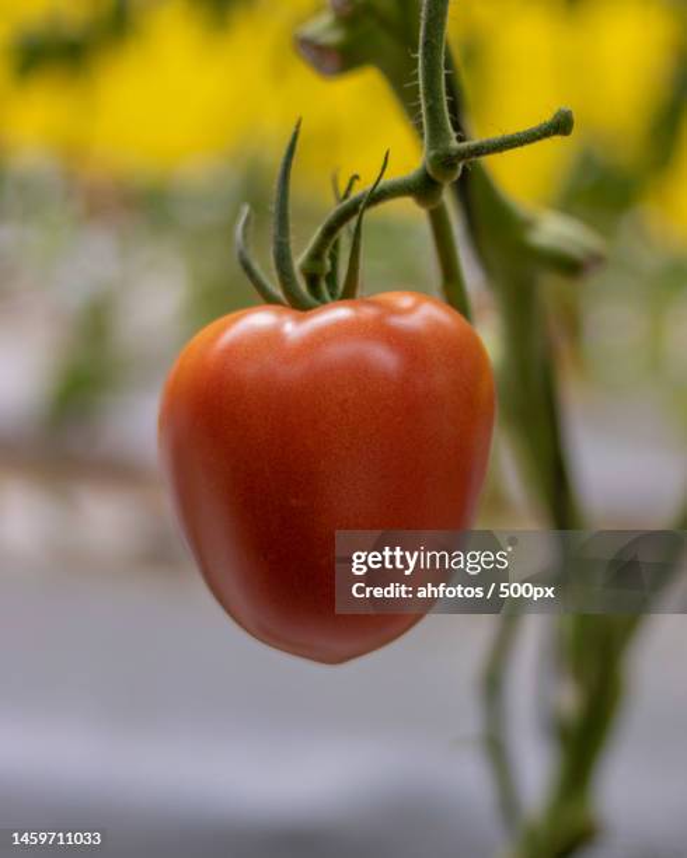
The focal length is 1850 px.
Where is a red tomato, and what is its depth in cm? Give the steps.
Position in the image: (323, 452)
Edges: (219, 600), (429, 297)
Size in pixels = √((429 - 219)² + (600 - 297)²) = 369 px
Physical size ≈ 7.4 cm
Depth = focal length × physical size / size in pixels = 1850 × 7.4 / 369 = 37.1 cm
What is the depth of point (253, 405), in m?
0.370
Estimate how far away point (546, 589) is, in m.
0.445
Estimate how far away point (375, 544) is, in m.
0.376
